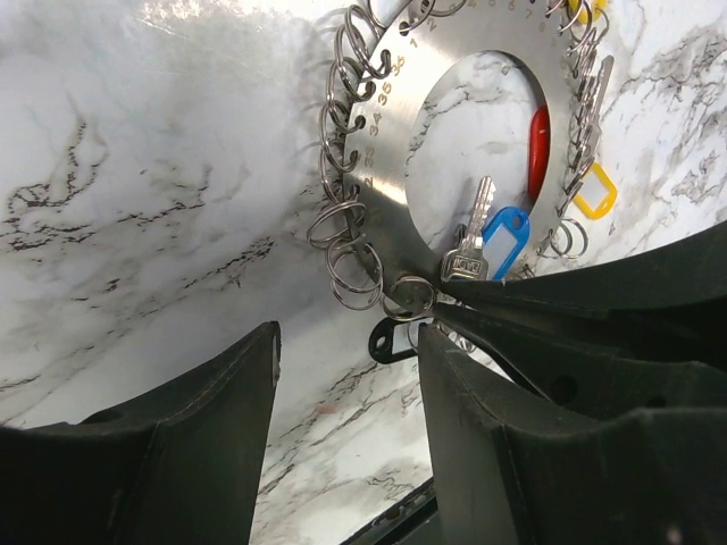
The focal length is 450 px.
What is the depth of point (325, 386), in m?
0.186
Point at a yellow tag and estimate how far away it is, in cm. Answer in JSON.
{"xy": [596, 182], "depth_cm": 25.8}
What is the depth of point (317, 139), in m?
0.146
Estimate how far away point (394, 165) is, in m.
0.165
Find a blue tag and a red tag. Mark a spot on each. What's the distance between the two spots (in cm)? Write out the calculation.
Blue tag: pixel (506, 235), depth ≈ 20.4 cm
Red tag: pixel (539, 156), depth ≈ 21.2 cm
Offset in the image plane ≈ 4.3 cm
Depth offset = 21.2 − 20.4 = 0.8 cm
Distance = √(offset in the image plane² + depth offset²) = √(4.3² + 0.8²) = 4.4 cm
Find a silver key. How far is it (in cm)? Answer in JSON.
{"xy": [466, 263], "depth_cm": 19.4}
